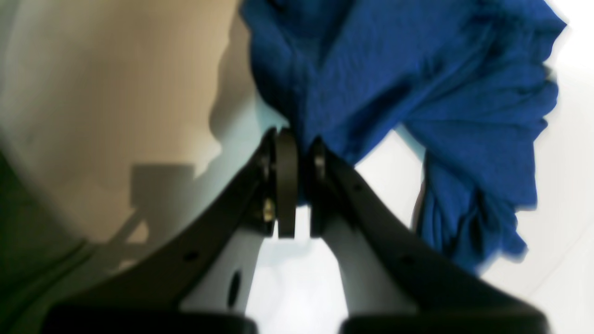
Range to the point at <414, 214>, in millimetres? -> About 212 millimetres from the camera.
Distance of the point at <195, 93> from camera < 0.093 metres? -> No
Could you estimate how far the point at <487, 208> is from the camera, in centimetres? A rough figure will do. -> The camera is 20 centimetres from the point at <487, 208>.
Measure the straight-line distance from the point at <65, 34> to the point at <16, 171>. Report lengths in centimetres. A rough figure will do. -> It comes to 11 centimetres.
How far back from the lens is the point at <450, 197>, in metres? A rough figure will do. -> 0.20 metres from the camera.
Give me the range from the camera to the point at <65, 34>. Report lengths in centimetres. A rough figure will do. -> Estimated at 18 centimetres.
